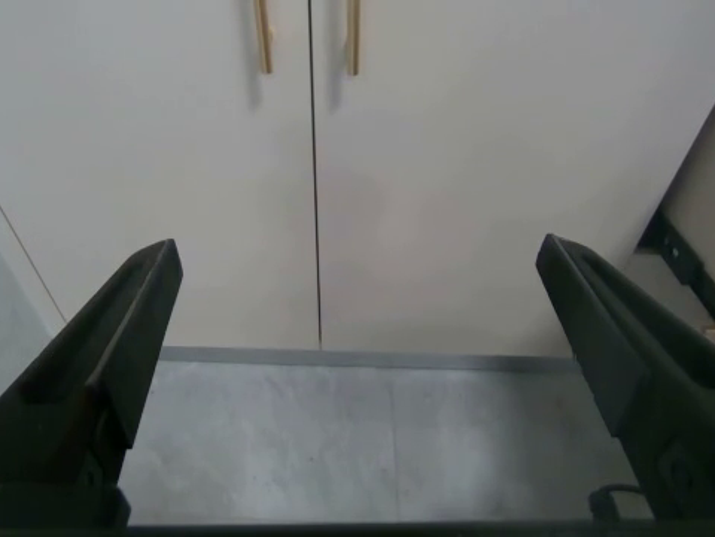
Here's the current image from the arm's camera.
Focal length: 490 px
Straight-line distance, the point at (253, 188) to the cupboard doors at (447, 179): 19 cm.
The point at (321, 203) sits 49 cm from the camera.
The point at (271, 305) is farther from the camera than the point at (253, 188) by 10 cm.
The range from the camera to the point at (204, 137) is 44 cm.
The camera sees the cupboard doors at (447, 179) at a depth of 48 cm.
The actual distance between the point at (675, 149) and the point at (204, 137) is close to 43 cm.
